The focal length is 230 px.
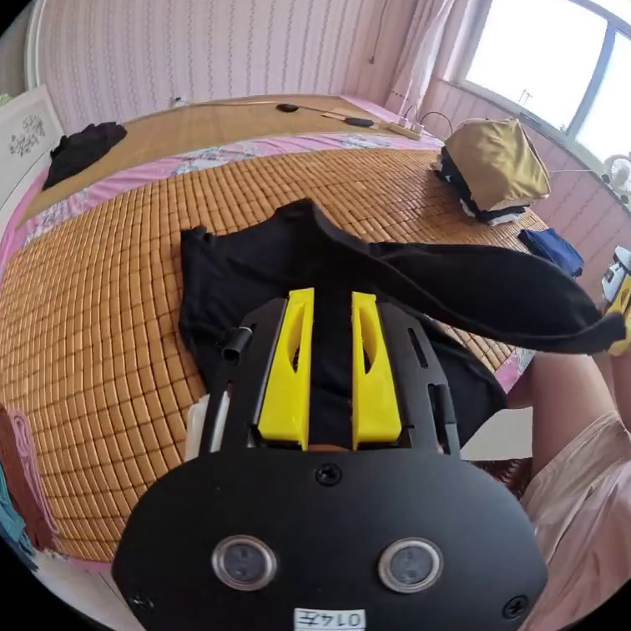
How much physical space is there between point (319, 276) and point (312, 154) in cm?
65.3

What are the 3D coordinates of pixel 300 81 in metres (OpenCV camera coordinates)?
(-0.186, -1.933, 1.348)

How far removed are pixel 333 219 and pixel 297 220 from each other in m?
0.102

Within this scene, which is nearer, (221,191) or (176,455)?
(176,455)

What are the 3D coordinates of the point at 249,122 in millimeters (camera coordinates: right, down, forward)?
(-386, -1016, 971)

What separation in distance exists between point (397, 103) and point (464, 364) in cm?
245.1

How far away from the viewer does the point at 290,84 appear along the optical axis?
4.424 feet

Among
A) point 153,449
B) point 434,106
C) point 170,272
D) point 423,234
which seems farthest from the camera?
point 434,106

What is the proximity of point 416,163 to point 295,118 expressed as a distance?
753mm

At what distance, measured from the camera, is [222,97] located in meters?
1.246

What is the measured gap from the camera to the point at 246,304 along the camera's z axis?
412 mm

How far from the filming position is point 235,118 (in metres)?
0.997

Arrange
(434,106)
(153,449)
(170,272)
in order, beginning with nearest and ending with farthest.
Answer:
(153,449) < (170,272) < (434,106)

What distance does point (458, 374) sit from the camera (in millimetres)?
403

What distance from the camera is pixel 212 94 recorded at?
1.198 metres

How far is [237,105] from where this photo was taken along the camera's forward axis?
3.784 feet

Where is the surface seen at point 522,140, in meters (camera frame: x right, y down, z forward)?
(0.722, -0.601, 0.466)

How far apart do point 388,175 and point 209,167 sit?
26.84 inches

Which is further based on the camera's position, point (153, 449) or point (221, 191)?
point (221, 191)

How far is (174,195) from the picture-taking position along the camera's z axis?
0.601 metres

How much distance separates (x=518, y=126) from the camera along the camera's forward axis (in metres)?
0.458

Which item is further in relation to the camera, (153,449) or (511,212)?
(511,212)

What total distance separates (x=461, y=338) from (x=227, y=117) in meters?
1.567
